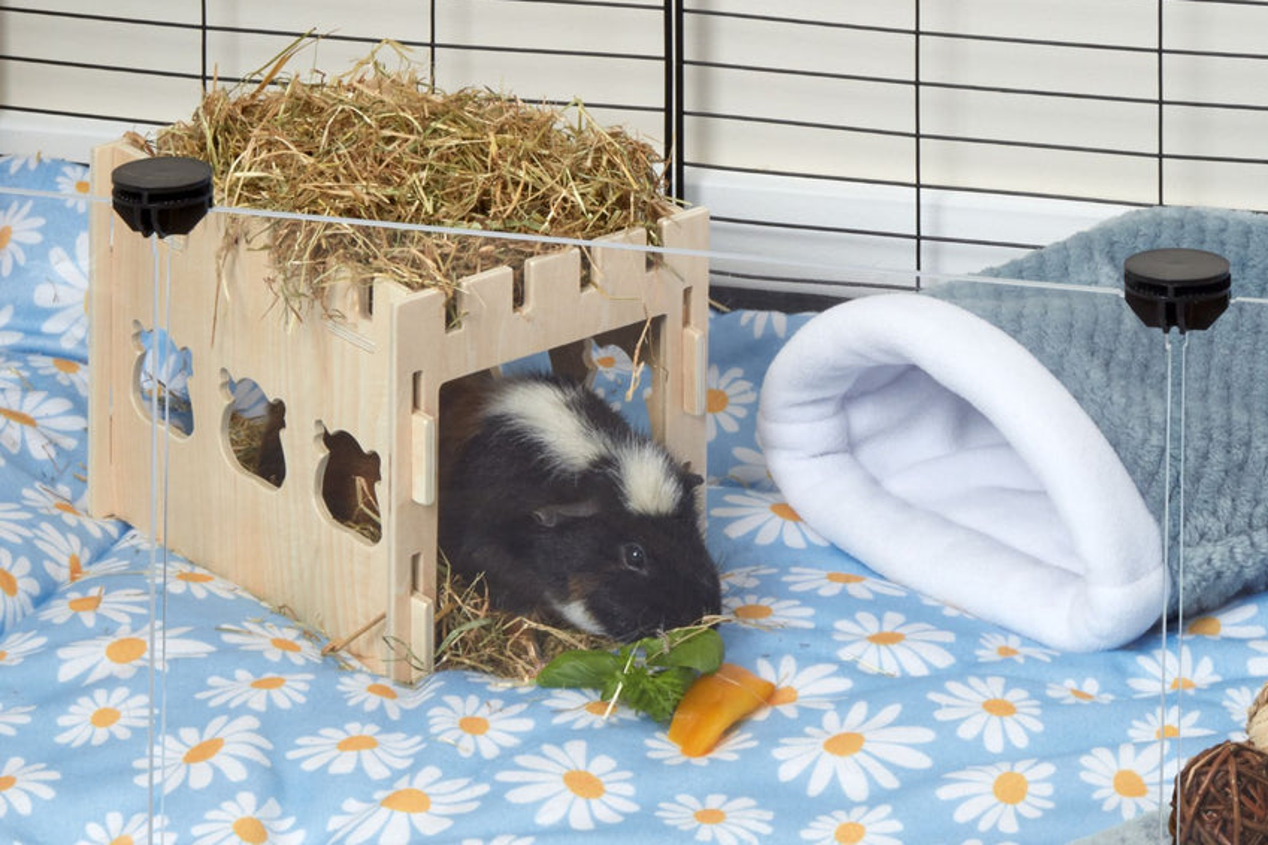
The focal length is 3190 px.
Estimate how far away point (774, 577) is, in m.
1.622
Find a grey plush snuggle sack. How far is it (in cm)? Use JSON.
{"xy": [1256, 391], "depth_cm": 157.8}
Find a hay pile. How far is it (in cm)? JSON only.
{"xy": [412, 175], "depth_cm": 171.0}
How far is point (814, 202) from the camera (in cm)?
215.1
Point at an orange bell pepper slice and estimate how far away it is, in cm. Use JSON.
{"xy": [716, 708], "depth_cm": 147.5}
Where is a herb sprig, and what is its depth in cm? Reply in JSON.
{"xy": [639, 669], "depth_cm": 150.7}
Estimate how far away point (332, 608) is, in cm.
164.4
